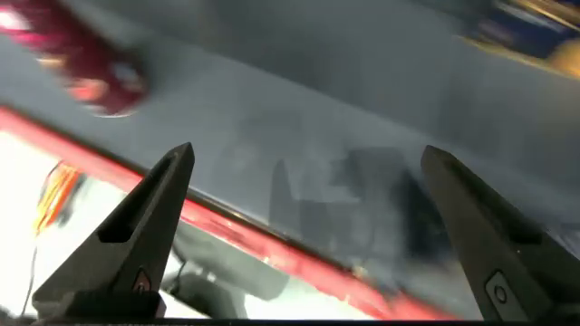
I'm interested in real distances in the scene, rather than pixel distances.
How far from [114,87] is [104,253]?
9.84 inches

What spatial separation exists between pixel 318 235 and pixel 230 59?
21.5cm

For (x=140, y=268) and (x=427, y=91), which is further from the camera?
(x=427, y=91)

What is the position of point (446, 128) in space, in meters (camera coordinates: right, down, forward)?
(0.170, -0.037, 0.312)

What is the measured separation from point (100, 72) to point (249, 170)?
154mm

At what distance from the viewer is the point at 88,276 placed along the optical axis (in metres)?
0.065

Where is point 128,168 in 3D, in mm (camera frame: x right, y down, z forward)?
(-156, 6, 291)

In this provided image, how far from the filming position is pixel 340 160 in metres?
0.298

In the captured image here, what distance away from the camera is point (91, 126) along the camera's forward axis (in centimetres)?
30.4

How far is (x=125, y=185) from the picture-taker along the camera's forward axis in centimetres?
29.0

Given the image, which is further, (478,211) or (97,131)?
(97,131)

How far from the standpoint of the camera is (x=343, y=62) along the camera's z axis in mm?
336

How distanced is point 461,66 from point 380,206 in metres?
0.196

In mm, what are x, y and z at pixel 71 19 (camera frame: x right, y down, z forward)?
(-156, -104, 214)

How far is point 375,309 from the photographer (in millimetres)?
259

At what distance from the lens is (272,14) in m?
0.354

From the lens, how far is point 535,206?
0.940 feet

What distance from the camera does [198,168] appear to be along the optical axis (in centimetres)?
29.2

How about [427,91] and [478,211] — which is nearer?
[478,211]

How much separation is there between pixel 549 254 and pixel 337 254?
0.210 meters

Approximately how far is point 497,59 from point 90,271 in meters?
0.425
